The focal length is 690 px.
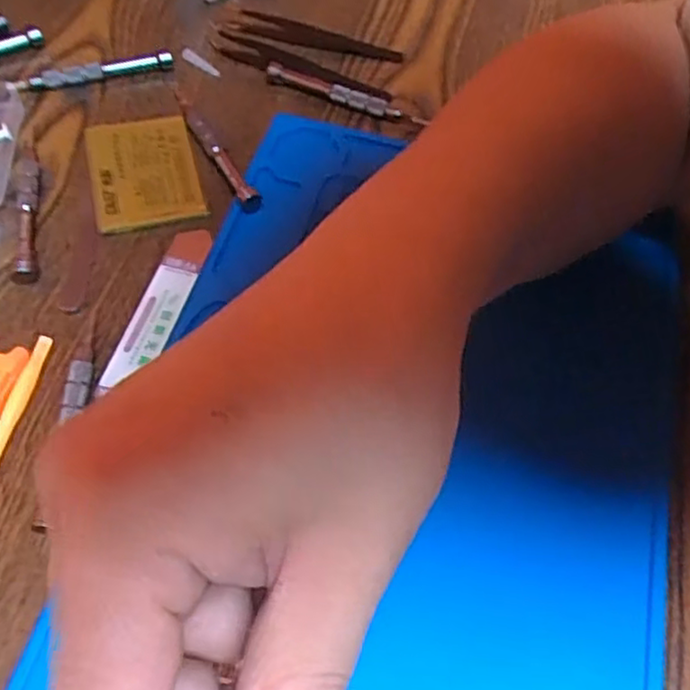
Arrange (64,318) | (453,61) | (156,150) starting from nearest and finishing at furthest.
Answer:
(64,318), (156,150), (453,61)

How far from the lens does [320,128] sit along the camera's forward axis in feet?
1.29

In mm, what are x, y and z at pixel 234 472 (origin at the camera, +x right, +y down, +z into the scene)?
(-20, 23, 126)

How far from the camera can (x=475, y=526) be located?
272 mm

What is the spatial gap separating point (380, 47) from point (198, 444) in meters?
0.38

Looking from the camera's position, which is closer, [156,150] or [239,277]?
[239,277]

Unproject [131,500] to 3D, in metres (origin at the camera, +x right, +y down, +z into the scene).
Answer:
(-0.038, 0.027, 0.120)

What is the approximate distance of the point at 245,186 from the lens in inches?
14.04

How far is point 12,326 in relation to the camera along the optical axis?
323 millimetres

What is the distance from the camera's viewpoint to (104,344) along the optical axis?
320mm

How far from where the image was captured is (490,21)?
451mm

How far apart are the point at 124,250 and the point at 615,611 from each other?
0.910 ft

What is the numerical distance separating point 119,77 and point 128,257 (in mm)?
134

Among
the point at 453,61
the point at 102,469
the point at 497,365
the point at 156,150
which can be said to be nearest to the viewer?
the point at 102,469

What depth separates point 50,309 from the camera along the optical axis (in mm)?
327

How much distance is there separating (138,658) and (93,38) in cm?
42.0

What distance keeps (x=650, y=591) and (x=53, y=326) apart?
28.5cm

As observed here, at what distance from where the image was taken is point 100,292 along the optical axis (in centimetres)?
33.4

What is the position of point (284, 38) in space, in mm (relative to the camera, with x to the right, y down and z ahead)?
(-38, -192, 430)

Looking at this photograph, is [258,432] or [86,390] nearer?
[258,432]

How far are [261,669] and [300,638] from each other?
0.40 inches

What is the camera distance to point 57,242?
349mm
